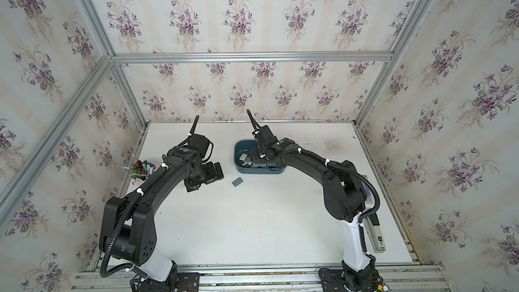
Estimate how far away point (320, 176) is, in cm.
57.8
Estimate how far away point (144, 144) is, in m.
1.122
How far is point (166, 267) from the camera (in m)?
0.631
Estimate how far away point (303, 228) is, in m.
0.865
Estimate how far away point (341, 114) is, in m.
1.243
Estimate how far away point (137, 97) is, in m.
1.121
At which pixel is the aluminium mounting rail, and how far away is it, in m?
(262, 283), 0.754 m
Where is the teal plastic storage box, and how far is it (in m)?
(243, 164), 1.028 m
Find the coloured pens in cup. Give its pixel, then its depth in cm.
(138, 170), 88.7 cm
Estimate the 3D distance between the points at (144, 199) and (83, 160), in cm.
50.8
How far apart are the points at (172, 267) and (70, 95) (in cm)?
64.3
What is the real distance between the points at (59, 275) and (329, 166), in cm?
86.7
